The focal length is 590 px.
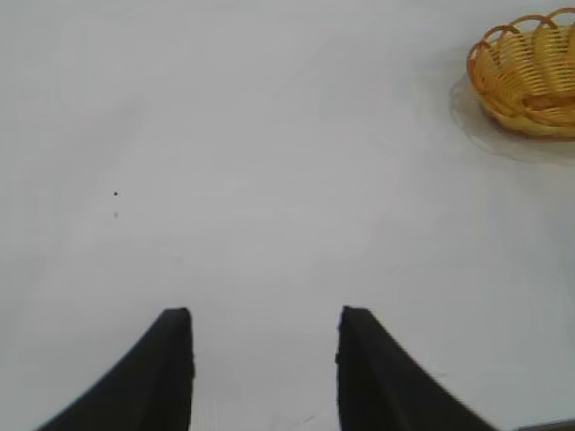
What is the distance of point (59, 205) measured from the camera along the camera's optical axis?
1.425ft

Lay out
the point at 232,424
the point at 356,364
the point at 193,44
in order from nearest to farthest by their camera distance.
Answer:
the point at 356,364, the point at 232,424, the point at 193,44

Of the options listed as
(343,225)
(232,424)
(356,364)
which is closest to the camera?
(356,364)

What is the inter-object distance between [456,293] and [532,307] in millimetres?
45

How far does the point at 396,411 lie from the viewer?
8.3 centimetres

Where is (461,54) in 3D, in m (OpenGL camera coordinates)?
(0.152, 0.140, -0.528)

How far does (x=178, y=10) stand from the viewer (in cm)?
57.1

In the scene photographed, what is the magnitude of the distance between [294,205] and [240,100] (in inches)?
4.81

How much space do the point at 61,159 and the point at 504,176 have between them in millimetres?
334

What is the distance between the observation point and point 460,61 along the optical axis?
0.521 metres

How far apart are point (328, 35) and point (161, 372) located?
1.631 feet

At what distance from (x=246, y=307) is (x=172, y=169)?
0.134 meters

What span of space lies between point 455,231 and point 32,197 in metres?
0.306

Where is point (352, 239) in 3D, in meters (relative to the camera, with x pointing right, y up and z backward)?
(0.044, -0.016, -0.407)

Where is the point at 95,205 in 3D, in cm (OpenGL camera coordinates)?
(-14.1, 0.7, -43.4)

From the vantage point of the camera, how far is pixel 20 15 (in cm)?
56.9

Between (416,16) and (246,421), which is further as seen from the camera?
(416,16)

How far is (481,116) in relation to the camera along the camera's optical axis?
476 mm

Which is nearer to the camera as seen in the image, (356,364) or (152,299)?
(356,364)

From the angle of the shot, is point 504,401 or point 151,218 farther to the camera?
point 151,218

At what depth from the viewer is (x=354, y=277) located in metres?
0.388

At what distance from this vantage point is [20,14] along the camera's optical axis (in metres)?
0.569

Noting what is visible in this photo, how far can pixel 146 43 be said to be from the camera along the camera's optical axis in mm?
543
